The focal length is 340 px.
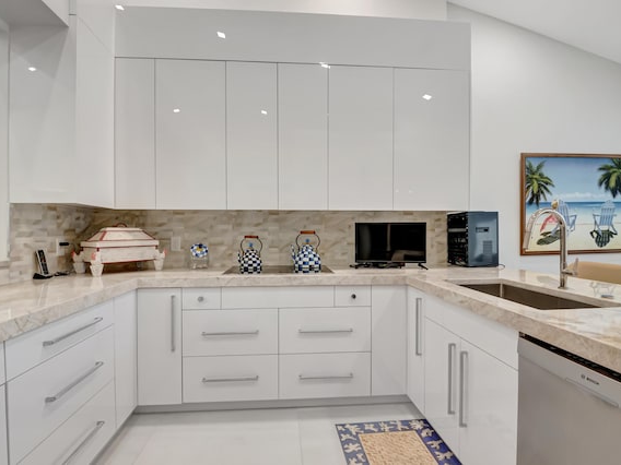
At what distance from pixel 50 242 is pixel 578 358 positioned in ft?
8.47

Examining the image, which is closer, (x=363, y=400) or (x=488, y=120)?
(x=363, y=400)

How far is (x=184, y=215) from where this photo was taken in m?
2.61

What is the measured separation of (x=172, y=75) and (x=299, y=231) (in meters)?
1.40

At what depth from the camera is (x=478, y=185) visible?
2.86m

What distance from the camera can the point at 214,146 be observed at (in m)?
2.30

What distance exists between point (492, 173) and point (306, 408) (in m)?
2.35

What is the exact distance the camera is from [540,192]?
2.92 metres

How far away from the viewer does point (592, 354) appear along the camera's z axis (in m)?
0.85

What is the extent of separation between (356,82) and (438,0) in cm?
113

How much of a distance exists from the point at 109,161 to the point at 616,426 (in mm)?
2609

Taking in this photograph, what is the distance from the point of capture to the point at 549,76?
296cm

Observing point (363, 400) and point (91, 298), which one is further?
point (363, 400)

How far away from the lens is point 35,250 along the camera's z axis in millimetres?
1917

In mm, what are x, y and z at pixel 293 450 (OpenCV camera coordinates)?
(-89, 1130, 1764)

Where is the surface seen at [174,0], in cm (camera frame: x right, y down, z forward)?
(-104, -177, 258)

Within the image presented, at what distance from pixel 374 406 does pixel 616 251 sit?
2.62 meters

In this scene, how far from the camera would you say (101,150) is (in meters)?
2.07

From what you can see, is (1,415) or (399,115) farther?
(399,115)

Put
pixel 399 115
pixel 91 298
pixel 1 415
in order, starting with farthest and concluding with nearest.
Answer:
pixel 399 115 > pixel 91 298 > pixel 1 415

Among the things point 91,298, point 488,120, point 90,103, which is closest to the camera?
point 91,298

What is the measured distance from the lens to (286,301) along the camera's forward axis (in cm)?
211

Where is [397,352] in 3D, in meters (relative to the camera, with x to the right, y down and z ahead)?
(0.55, 0.76, 2.17)
